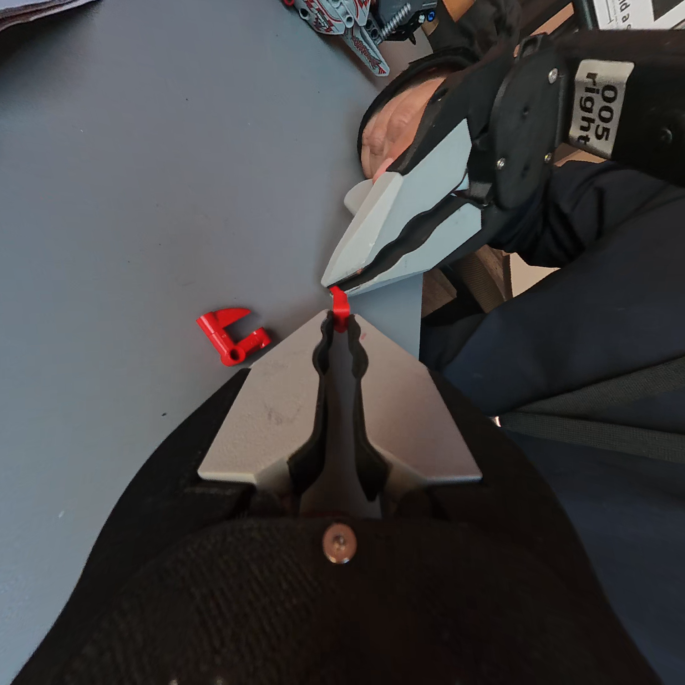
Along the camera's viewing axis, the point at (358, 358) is 104 millimetres out.
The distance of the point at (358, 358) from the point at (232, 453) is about 52 millimetres.
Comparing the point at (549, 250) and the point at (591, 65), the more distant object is the point at (549, 250).
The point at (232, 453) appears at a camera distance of 69 millimetres.
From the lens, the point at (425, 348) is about 310 millimetres away.
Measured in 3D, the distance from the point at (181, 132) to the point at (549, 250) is 393 millimetres.
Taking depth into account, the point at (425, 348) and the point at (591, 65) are 224 millimetres apart.
